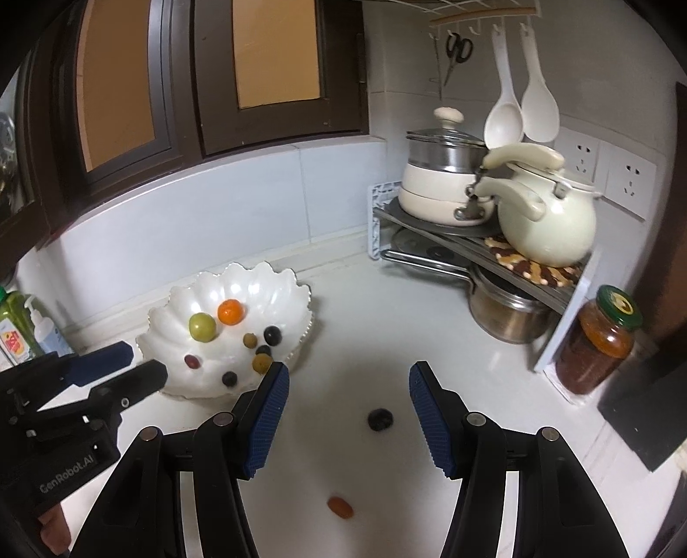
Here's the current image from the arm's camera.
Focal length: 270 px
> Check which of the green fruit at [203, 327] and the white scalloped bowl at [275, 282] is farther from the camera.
The white scalloped bowl
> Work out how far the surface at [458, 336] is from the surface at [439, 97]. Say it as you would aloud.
Seventeen inches
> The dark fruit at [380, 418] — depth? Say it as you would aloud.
Ten inches
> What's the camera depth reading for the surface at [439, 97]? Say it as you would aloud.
Sixteen inches
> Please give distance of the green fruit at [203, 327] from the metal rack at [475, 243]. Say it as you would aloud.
Seventeen inches
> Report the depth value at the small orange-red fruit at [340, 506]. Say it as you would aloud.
Seven inches
